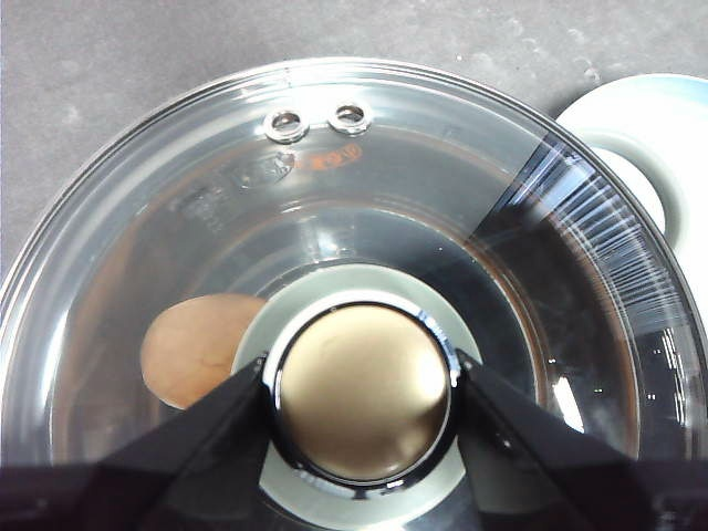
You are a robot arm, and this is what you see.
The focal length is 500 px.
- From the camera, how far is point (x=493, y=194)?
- around 188 millimetres
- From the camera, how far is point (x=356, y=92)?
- around 181 millimetres
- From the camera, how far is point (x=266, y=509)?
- around 116 millimetres
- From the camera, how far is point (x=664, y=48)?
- around 364 millimetres
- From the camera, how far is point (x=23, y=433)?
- around 161 millimetres
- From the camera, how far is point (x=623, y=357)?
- around 177 millimetres
